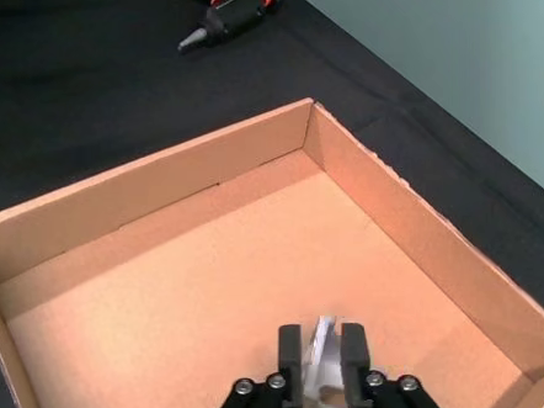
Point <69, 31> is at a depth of three hundred seventy-three millimetres.
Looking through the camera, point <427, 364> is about two hundred forty-three millimetres away.
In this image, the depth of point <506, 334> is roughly two hundred forty-seven millimetres.
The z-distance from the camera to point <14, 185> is two hundred seventy-six millimetres.
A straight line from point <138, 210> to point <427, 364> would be one hundred sixty-nine millimetres long.
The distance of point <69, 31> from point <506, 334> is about three hundred sixty-five millimetres.
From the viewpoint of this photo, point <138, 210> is two hundred sixty-six millimetres away.
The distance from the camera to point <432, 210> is two hundred fifty-seven millimetres.
